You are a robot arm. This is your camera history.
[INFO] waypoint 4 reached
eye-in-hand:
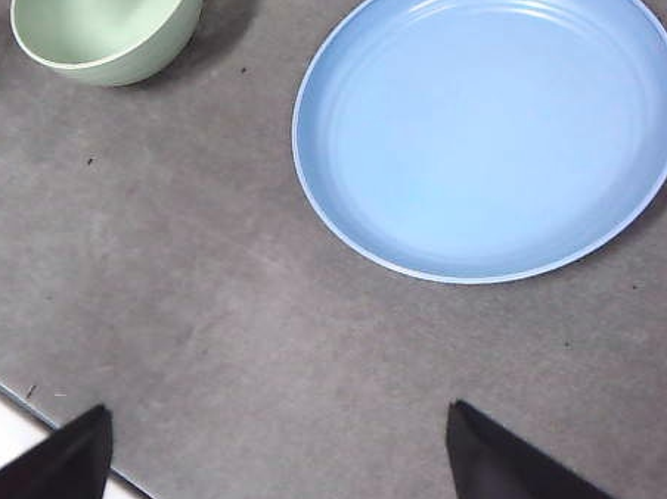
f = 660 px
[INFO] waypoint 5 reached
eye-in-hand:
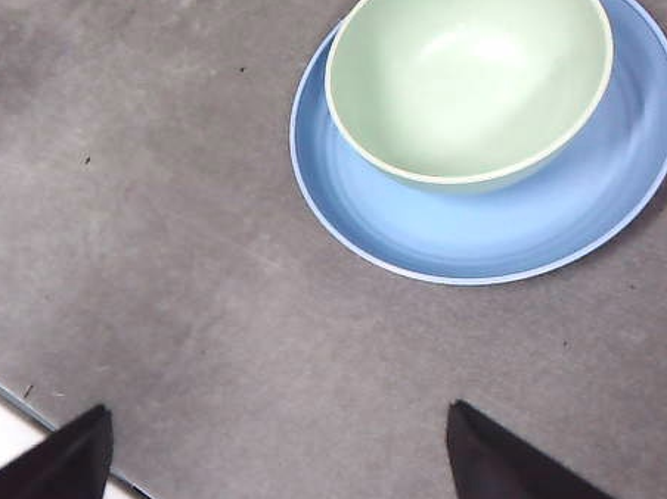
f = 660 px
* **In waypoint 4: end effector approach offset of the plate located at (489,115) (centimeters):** 27.4
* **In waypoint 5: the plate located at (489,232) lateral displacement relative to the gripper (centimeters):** right: 11.1
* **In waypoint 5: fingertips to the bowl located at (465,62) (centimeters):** 32.1
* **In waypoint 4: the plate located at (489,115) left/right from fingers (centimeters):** right: 11.7
